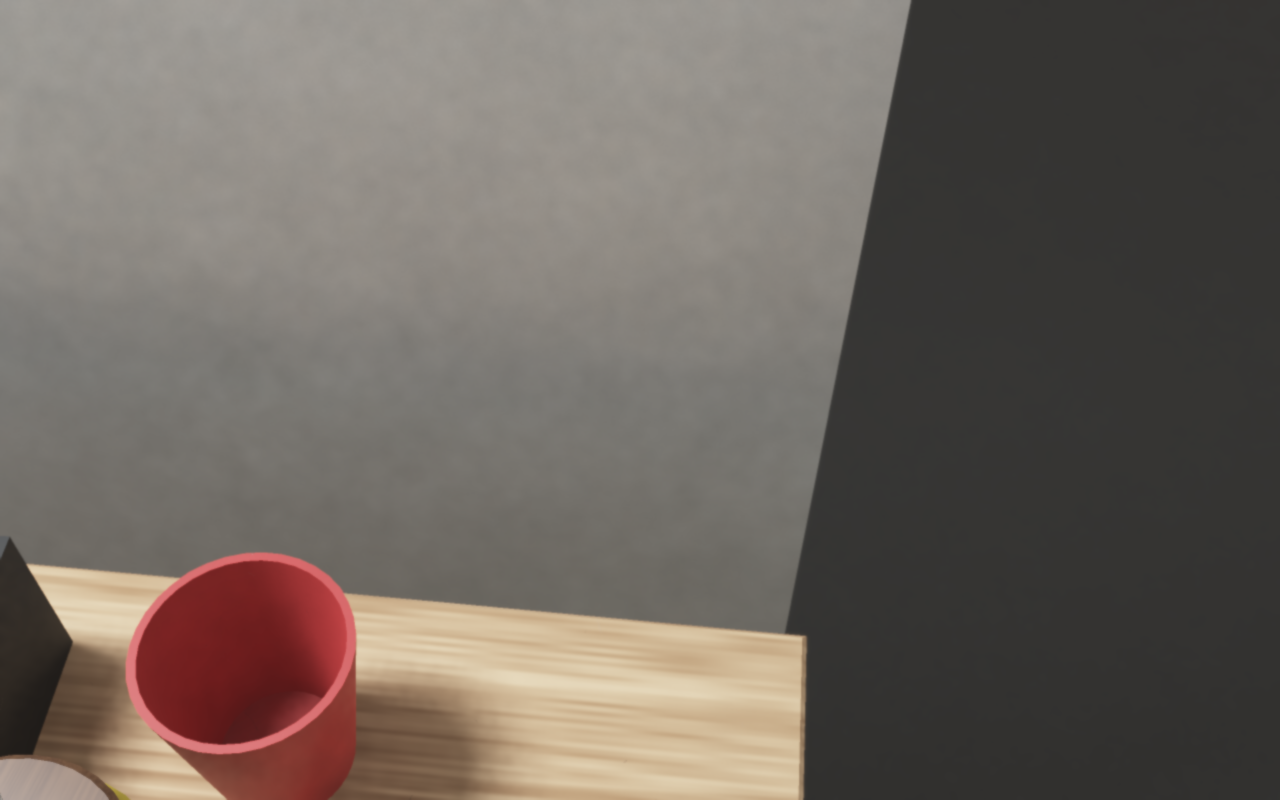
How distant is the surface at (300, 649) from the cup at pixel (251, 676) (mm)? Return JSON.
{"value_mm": 24}
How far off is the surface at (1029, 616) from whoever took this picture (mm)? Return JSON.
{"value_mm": 1441}
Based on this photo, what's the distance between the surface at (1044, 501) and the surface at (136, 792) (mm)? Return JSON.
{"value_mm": 1210}
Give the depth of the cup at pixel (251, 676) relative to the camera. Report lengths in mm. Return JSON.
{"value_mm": 517}
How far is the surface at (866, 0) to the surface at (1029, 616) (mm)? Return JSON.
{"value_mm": 1082}
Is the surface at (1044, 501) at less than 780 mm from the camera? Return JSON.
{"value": false}
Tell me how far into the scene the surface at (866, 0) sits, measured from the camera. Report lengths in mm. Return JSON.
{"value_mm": 477}
